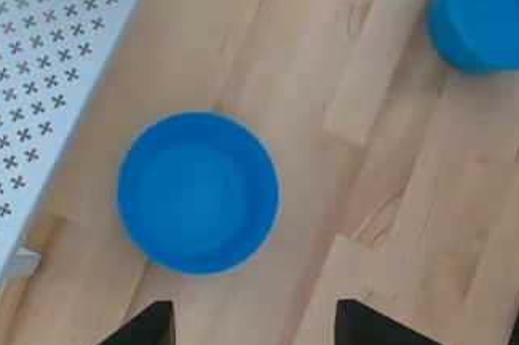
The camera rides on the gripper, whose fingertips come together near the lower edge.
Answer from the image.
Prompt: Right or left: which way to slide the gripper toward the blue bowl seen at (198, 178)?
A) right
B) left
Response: B) left

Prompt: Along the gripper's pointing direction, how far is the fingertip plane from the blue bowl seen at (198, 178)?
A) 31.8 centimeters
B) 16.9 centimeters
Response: A) 31.8 centimeters

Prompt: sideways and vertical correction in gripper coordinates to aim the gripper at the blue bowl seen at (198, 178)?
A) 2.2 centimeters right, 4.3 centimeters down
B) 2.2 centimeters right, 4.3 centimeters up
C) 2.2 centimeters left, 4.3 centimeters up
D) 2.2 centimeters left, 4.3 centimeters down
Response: D) 2.2 centimeters left, 4.3 centimeters down

